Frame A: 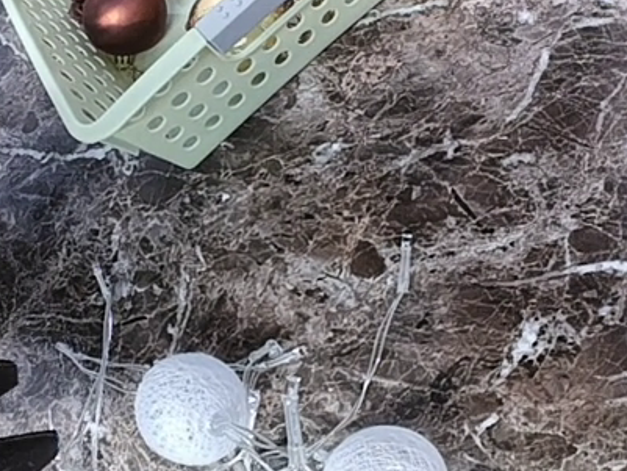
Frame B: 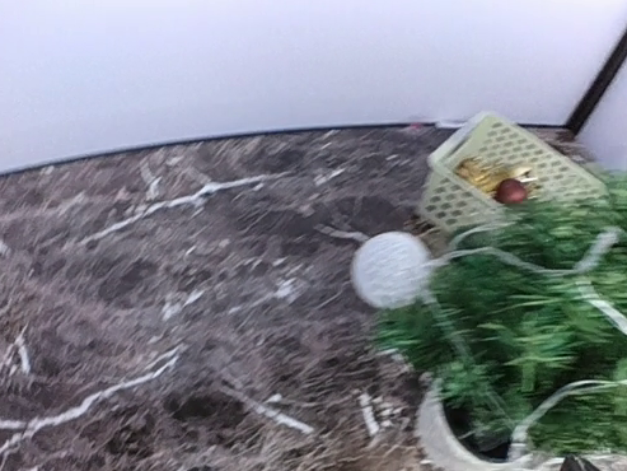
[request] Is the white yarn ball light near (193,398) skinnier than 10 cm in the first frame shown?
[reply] Yes.
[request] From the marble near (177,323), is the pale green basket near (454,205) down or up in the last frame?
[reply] Up.
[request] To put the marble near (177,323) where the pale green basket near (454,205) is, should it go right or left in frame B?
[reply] Right.
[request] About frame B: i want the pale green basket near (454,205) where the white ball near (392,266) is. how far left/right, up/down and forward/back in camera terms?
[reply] Left 7.9 cm, then down 6.8 cm, then back 22.2 cm.
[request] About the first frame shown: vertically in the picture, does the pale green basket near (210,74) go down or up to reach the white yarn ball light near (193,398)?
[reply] Down.
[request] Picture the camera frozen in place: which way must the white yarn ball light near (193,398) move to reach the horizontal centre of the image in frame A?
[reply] Right.
